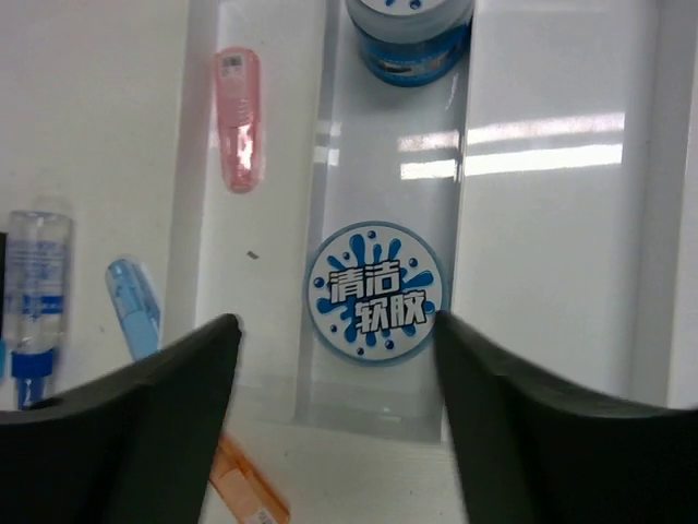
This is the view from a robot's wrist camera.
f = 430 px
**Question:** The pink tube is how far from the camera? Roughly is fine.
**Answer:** 0.27 metres.

